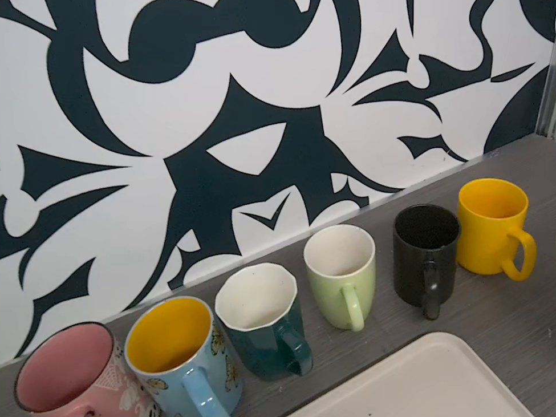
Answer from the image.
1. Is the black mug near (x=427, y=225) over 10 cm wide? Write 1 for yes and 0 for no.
0
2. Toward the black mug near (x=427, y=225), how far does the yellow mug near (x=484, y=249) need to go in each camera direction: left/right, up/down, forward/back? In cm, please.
Left by 6.7 cm, up by 2.9 cm and forward by 1.7 cm.
